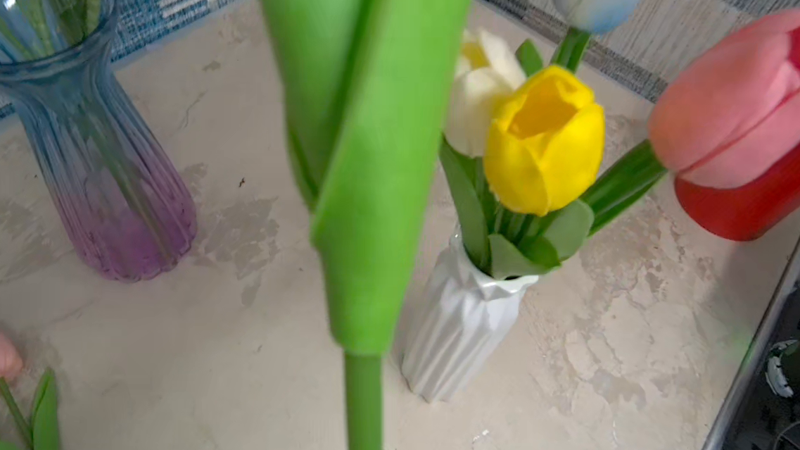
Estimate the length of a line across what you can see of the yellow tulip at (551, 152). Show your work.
True span ≈ 3.2 cm
Opposite edges: (505, 100), (584, 189)
Apparent span = √((584 − 505)² + (189 − 100)²) = 119 px
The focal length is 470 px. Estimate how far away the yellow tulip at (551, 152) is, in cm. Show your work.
Depth = focal length × true span / apparent span = 470 × 3.2 / 119 = 12.6 cm
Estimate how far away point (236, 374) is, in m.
0.40
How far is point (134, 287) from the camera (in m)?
0.43
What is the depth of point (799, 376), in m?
0.40
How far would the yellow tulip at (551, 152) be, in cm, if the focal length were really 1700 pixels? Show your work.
Depth = focal length × true span / apparent span = 1700 × 3.2 / 119 = 45.7 cm
